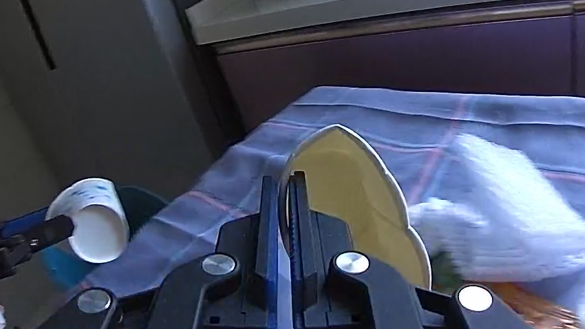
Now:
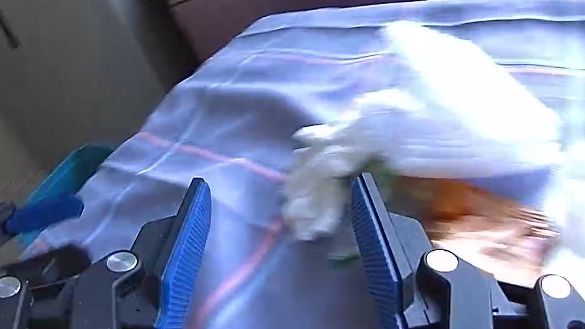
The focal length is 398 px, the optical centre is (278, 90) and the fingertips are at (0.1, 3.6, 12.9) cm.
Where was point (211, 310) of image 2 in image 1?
out of view
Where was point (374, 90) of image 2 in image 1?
[433, 185]
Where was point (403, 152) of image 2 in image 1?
[469, 262]
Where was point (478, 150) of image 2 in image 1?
[526, 258]
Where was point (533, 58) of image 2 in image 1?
[573, 165]
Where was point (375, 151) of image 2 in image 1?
[439, 252]
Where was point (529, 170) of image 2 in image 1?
[563, 274]
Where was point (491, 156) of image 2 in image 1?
[536, 263]
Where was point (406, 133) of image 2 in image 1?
[472, 245]
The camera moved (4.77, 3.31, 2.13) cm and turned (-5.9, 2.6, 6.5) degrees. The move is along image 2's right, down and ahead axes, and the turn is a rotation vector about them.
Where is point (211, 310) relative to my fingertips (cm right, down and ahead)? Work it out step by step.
Match in image 1: out of view, so can't triangulate
Estimated depth ≈ 19.7 cm
Right of the camera ≈ -3.8 cm
Down from the camera ≈ 12.4 cm
From the fingertips = (right, down, depth) − fingertips = (-3.8, 12.4, 19.7) − (0.1, 3.6, 12.9) = (-3.9, 8.8, 6.8) cm
Between the fingers? no
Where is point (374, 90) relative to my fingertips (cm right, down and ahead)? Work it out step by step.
Match in image 1: (433, 185)
Lens distortion: too large to triangulate
Estimated depth ≈ 31.6 cm
Right of the camera = (x − centre x) × depth ÷ focal length = (374 − 278) × 31.6 ÷ 398 = 7.6 cm
Down from the camera = (y − centre y) × depth ÷ focal length = (90 − 90) × 31.6 ÷ 398 = 0.0 cm
From the fingertips = (right, down, depth) − fingertips = (7.6, 0.0, 31.6) − (0.1, 3.6, 12.9) = (7.5, -3.6, 18.7) cm
Between the fingers? no
